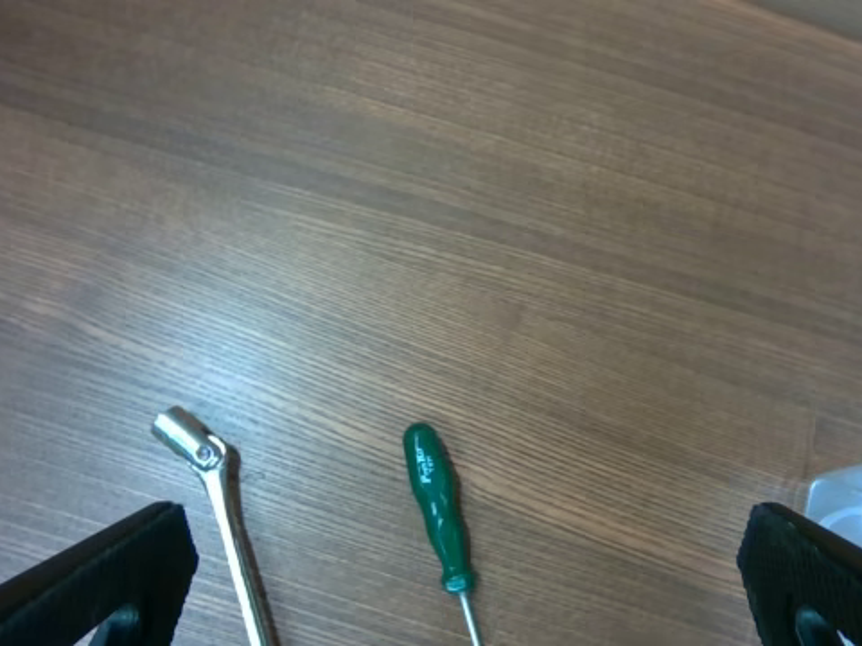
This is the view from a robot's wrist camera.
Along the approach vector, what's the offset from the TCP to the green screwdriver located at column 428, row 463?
13.4 cm
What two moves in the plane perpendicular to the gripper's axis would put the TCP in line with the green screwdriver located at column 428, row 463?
1.9 cm left / 9.7 cm down
